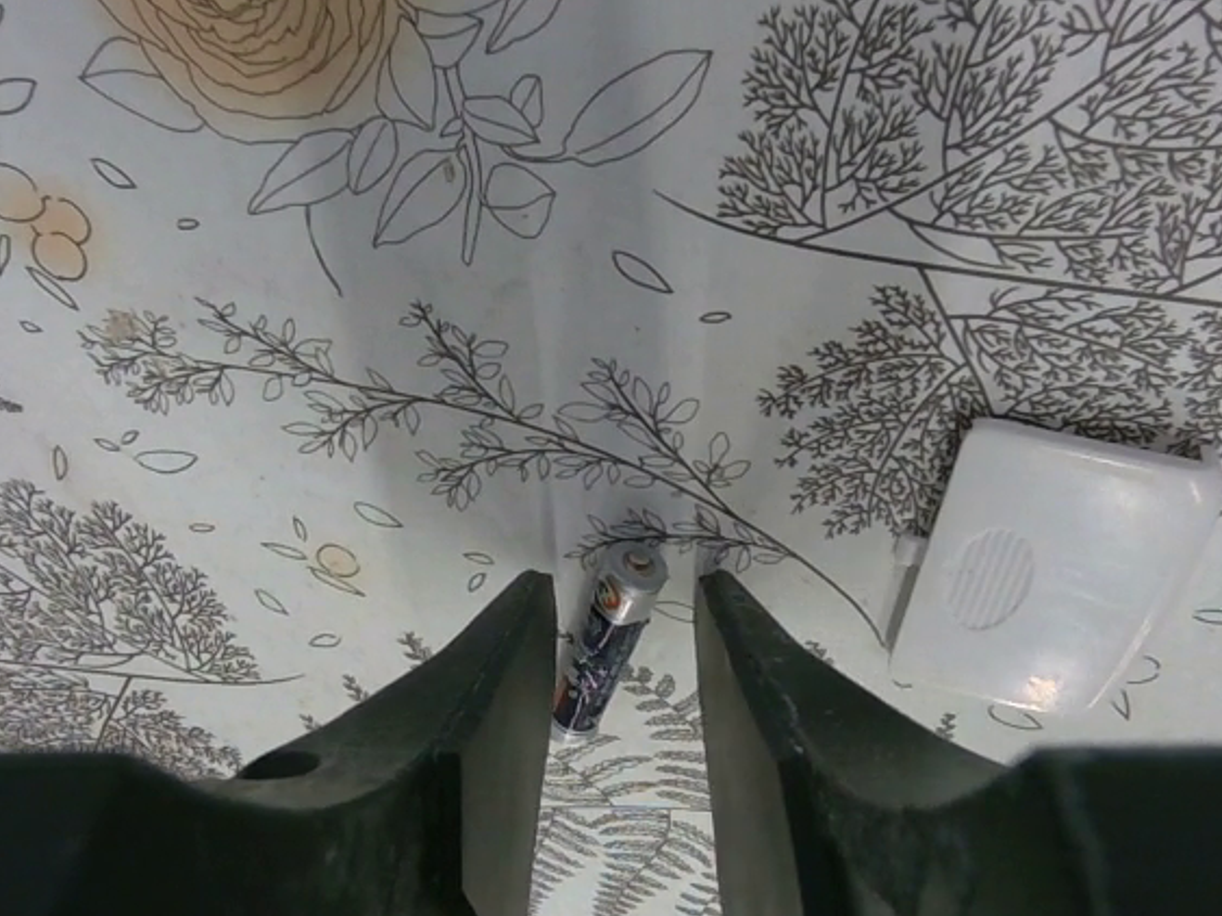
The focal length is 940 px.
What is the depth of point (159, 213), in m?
0.128
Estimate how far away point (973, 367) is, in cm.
12.2
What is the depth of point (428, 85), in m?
0.112
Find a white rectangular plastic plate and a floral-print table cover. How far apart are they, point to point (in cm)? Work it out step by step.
White rectangular plastic plate: at (1051, 565), depth ≈ 13.1 cm
Floral-print table cover: at (135, 380), depth ≈ 14.5 cm
Difference in the image plane ≈ 13.9 cm
Depth difference = 14.5 - 13.1 = 1.4 cm
Distance = √(difference in the image plane² + depth difference²) = √(13.9² + 1.4²) = 14.0 cm
